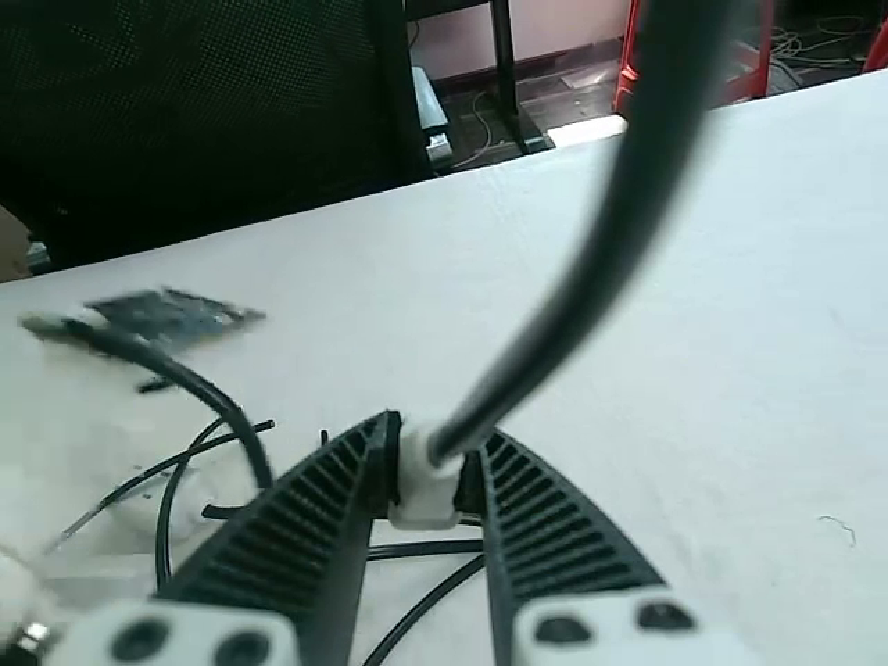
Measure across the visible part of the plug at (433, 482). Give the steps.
Real size ≈ 1.2 cm
Edges: (398, 477), (458, 486)
Size in the image = √((458 - 398)² + (486 - 477)²) = 61 px
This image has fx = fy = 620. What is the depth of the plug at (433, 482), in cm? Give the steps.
Depth = focal length · real size / size in the image = 620 · 1.2 / 61 = 12.2 cm
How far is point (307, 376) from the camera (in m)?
0.35
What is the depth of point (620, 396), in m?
0.30
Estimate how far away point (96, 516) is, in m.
0.31
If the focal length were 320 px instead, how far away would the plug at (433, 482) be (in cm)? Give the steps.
Depth = focal length · real size / size in the image = 320 · 1.2 / 61 = 6.3 cm
